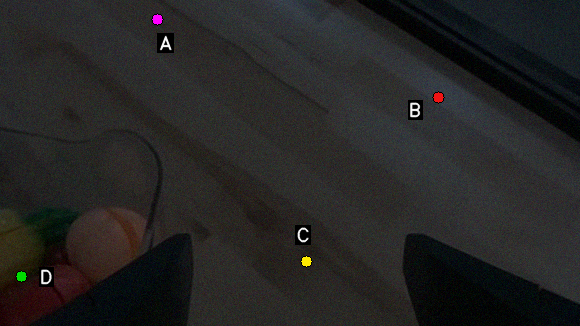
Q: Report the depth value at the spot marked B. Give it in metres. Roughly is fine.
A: 0.41
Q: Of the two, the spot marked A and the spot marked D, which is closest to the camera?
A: spot marked D
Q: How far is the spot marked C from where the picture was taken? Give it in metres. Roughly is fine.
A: 0.32
